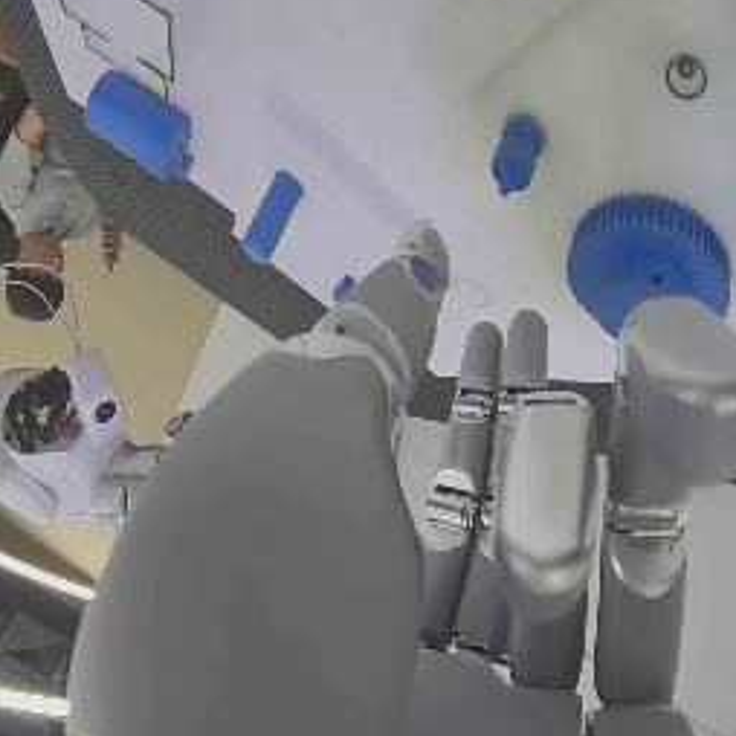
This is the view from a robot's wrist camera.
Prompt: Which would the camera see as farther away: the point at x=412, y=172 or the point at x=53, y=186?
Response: The point at x=53, y=186

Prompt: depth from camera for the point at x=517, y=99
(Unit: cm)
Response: About 10.5 centimeters

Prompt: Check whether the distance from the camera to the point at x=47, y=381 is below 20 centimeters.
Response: No

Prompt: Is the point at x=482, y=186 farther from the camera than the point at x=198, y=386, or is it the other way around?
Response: The point at x=198, y=386

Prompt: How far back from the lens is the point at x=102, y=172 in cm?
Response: About 36.4 centimeters

